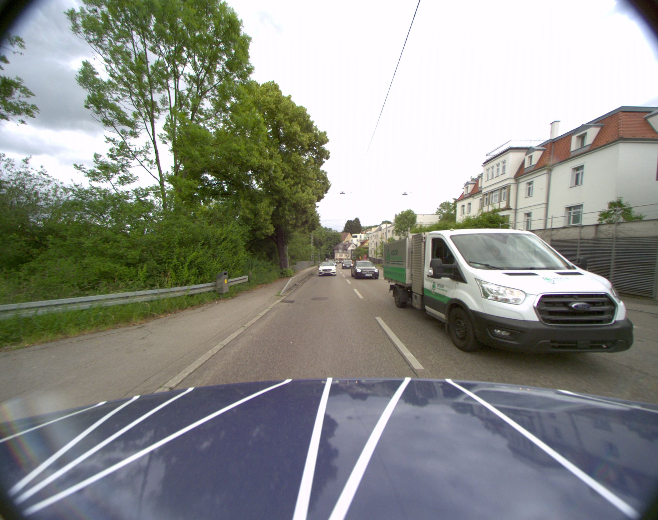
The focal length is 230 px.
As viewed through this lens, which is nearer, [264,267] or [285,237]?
[264,267]

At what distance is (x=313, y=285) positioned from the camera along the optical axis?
15.8 m

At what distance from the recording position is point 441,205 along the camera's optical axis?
73.2 m

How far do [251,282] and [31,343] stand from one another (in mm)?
8581

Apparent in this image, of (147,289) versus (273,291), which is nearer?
(147,289)

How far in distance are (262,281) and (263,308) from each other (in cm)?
646

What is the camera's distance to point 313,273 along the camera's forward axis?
27125 millimetres

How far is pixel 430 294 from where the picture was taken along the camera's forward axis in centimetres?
478

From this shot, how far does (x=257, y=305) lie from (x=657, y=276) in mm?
16142

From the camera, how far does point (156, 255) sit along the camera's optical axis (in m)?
7.51

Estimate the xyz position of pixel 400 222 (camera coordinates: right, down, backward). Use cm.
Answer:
(1489, -852, -4923)

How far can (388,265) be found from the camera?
753 centimetres

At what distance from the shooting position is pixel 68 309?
17.7 feet

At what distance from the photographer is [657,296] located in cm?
952

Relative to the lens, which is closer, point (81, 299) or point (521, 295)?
point (521, 295)

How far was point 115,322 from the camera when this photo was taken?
5.81 metres

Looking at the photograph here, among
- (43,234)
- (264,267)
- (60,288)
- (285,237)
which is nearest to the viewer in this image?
(60,288)

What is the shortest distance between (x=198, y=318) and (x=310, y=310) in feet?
11.0

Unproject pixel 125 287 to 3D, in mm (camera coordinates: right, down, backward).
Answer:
(-6013, 734, -6767)

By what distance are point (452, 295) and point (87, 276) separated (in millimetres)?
9470

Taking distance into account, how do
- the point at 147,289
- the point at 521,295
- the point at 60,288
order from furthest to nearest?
the point at 147,289 → the point at 60,288 → the point at 521,295

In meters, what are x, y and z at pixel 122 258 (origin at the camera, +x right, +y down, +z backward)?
(-6.17, -0.12, -6.85)

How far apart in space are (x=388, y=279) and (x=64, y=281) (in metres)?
8.98
